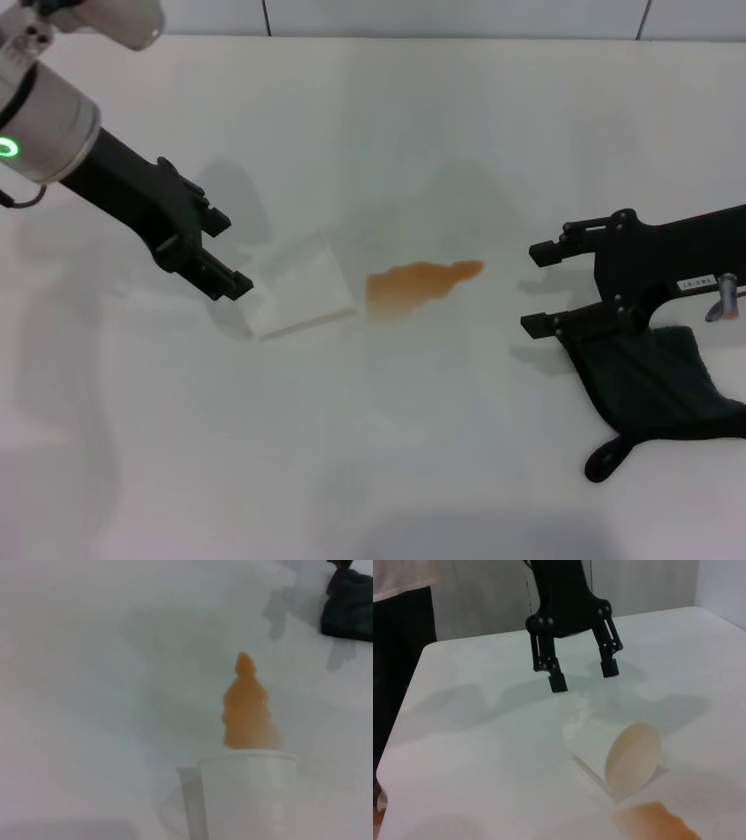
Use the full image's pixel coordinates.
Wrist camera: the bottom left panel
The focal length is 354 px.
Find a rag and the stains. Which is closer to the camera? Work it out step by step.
Rag: at (349, 607), depth ≈ 38.1 cm
Stains: at (247, 706), depth ≈ 33.0 cm
Compare the depths: 33.0 < 38.1
Closer to the camera: stains
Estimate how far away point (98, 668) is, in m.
0.333
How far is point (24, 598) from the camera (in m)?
0.362
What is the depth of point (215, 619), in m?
0.377
